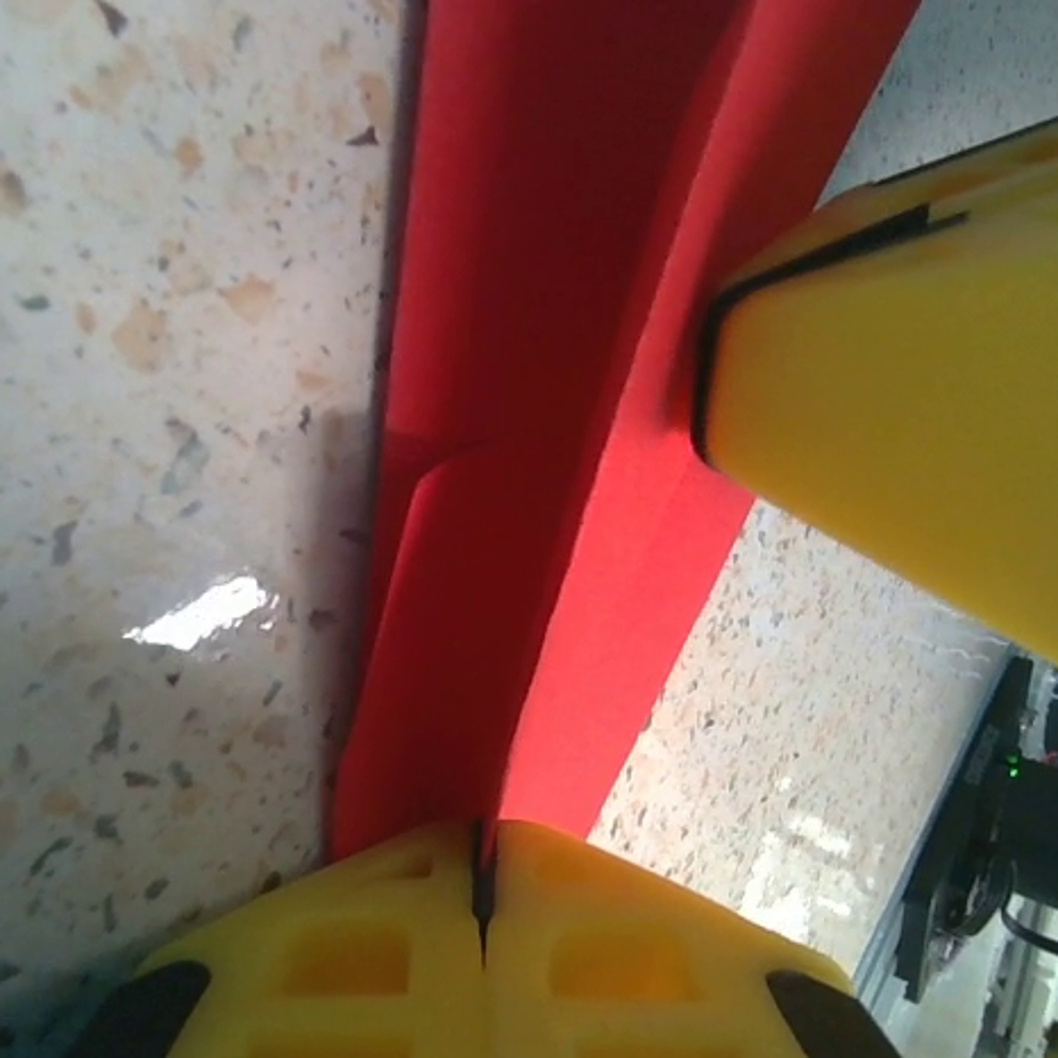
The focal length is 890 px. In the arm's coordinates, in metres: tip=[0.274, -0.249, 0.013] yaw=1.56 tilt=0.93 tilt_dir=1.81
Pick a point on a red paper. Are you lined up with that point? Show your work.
Red paper: pixel (614, 148)
Going straight down, the gripper lands at: (447, 849)
Offset right in the picture ≈ 0.012 m
Offset up in the picture ≈ 0.071 m
Picture right, in the arm's axes = (cos(yaw), sin(yaw)) = (cos(1.56), sin(1.56)) = (0.011, 1.000)
Picture up, in the arm's axes = (-sin(yaw), cos(yaw)) = (-1.000, 0.011)
Move = offset right × picture right + offset up × picture up = 0.012 × (0.011, 1.000) + 0.071 × (-1.000, 0.011) = (-0.071, 0.013) m
Target = tip + move = (0.274, -0.249) + (-0.071, 0.013) = (0.203, -0.236) m
Length of the move = √((-0.071)² + 0.013²) = 0.072 m
Lined up (within 0.02 m)? 0.072 ≥ 0.02, so no
